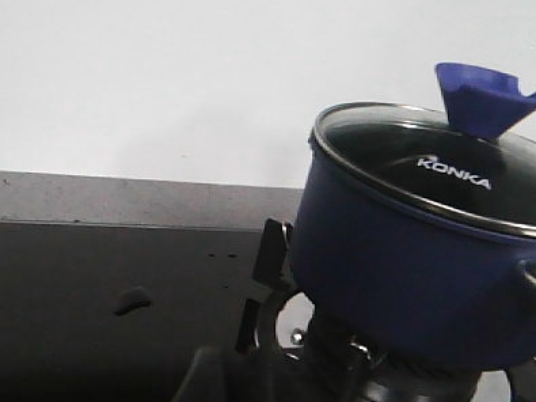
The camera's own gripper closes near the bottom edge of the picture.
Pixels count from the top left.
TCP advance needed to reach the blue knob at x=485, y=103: 230 millimetres
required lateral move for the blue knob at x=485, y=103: right
